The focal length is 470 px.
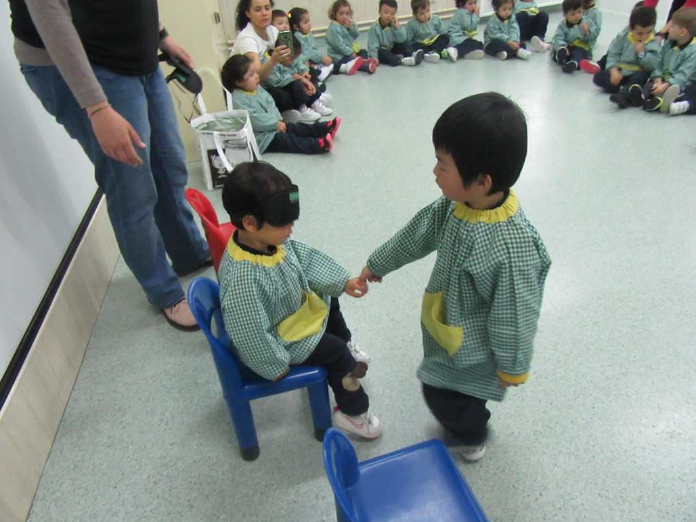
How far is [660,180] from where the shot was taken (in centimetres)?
233

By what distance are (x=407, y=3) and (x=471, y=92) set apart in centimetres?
258

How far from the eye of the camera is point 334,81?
169 inches

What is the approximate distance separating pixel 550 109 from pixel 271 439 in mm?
3033

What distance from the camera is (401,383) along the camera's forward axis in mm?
1373

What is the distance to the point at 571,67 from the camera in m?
3.92

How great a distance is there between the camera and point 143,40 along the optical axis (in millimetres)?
1184

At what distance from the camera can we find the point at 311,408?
3.83ft

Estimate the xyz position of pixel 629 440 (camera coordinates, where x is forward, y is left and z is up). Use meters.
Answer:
(1.19, -0.72, -0.46)

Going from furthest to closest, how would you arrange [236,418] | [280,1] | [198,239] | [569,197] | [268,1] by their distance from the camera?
[280,1] > [268,1] > [569,197] > [198,239] > [236,418]

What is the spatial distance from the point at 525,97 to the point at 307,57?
6.11 feet

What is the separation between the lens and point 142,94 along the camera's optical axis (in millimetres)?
1247

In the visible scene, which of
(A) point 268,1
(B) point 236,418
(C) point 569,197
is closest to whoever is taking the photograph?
(B) point 236,418

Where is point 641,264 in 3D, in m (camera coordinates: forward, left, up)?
(1.79, -1.12, -0.01)

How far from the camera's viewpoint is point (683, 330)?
1.49 metres

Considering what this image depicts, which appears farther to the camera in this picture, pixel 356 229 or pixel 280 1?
pixel 280 1

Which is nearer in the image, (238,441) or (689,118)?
(238,441)

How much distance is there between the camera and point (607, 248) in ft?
6.18

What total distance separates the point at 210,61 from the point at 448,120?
2.18m

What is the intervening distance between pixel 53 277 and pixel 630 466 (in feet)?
5.61

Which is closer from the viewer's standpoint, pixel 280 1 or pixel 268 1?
pixel 268 1

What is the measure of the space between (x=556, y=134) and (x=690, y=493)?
7.55 feet

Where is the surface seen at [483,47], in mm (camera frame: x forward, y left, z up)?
(4764, -1386, 2184)
